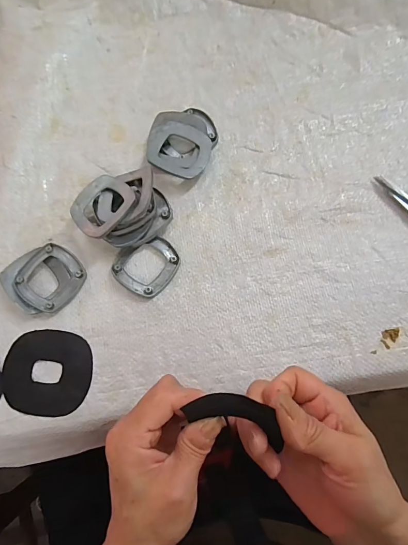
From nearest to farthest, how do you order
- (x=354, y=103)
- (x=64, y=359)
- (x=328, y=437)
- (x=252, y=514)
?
(x=328, y=437) < (x=64, y=359) < (x=252, y=514) < (x=354, y=103)

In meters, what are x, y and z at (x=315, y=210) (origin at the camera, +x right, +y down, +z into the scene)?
(0.112, -0.060, 0.370)

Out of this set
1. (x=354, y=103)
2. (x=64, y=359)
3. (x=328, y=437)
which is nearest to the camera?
(x=328, y=437)

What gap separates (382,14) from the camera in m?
0.442

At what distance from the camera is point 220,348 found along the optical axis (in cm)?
32.1

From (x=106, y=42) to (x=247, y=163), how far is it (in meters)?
0.231

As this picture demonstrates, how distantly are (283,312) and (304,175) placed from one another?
0.150 meters

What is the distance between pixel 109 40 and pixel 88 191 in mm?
213

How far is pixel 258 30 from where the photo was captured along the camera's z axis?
1.474ft

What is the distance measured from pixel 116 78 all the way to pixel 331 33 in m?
0.256

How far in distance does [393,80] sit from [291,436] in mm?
418

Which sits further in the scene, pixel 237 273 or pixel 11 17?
pixel 11 17

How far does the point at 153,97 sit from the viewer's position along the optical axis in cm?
41.7

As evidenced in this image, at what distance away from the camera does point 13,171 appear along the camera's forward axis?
0.369 metres

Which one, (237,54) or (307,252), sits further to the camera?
(237,54)

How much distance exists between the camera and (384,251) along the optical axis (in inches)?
14.09

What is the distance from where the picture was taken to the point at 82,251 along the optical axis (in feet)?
1.151

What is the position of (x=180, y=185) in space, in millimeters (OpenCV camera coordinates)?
(-26, -89, 379)

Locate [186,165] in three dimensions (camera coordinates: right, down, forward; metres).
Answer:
(-0.019, -0.107, 0.373)

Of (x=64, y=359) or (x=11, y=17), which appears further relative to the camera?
(x=11, y=17)

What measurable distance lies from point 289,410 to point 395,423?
39.52 inches

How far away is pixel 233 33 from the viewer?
0.448 metres

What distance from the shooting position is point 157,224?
1.151 feet
